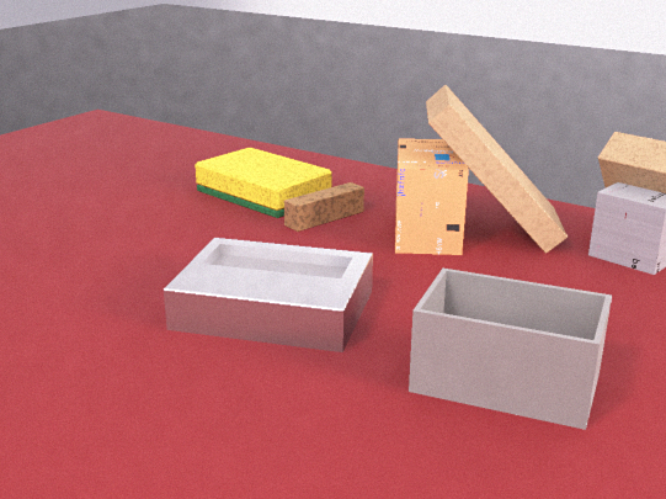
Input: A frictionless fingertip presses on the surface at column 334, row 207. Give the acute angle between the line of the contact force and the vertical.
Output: Approx. 90°
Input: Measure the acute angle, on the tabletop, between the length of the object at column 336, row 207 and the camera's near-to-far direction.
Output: Approx. 50°
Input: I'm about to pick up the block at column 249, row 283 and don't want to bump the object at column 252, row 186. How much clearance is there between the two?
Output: Approx. 11.5 cm
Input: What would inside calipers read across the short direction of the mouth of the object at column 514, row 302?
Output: Approx. 5.2 cm
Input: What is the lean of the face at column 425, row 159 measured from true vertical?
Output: Approx. 90°
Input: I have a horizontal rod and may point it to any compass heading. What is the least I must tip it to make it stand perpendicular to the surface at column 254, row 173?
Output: Approx. 89°
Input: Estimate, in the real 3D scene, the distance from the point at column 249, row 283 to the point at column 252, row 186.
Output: Approx. 20.2 cm
